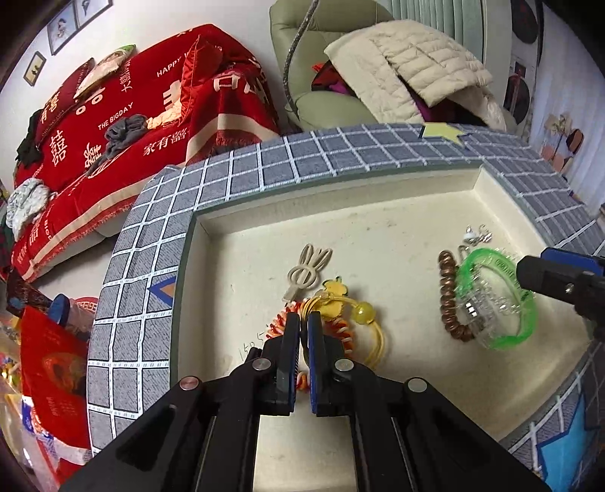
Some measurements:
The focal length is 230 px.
point column 466, row 271 z distance from camera: 12.0 cm
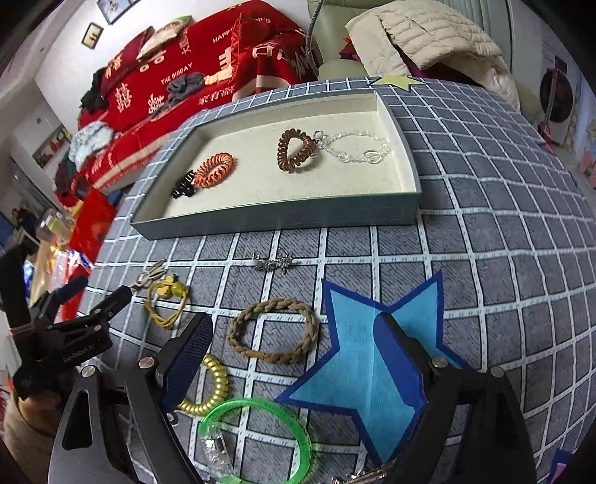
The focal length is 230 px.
point column 280, row 66 z distance from camera: 67.5 cm
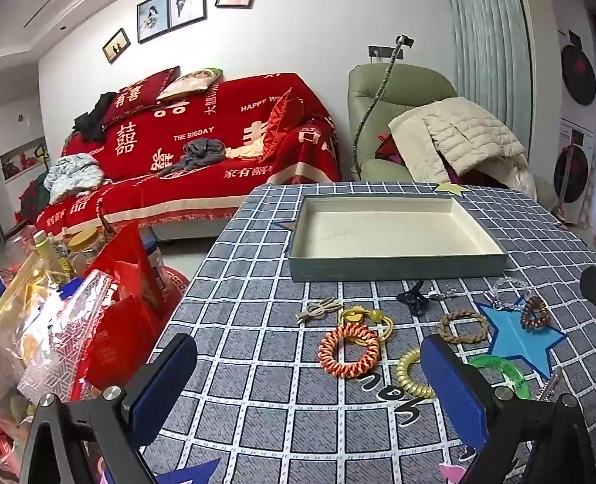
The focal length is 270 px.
point column 192, row 73 z distance from camera: 159.1 cm
